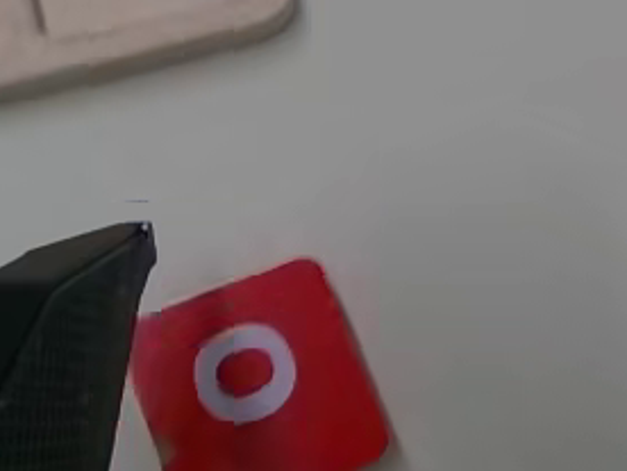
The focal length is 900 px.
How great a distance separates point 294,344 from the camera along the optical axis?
0.450 feet

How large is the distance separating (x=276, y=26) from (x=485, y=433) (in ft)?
0.249

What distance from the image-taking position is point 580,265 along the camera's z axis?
14.9 cm

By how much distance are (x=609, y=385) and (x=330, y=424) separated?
0.047 meters

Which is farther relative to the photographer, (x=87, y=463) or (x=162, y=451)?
(x=162, y=451)

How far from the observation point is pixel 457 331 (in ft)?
0.478

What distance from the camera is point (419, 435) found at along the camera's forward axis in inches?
5.61

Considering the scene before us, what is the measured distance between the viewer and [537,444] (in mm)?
143

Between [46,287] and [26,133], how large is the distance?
0.078 m

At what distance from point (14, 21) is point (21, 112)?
1.5cm

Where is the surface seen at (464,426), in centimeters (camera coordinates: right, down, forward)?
(2.4, 3.0, 14.3)

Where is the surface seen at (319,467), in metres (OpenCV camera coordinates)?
(0.001, 0.033, 0.133)

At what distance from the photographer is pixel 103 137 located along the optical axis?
0.150 metres

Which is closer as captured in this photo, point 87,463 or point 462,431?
point 87,463

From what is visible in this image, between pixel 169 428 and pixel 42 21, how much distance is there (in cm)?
7.1

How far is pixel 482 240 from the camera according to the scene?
0.149m

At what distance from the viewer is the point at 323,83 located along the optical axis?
0.154m

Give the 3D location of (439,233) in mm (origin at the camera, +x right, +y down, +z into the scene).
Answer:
(21, -1, 149)

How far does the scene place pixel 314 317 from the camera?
5.45 inches

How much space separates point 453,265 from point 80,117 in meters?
0.066
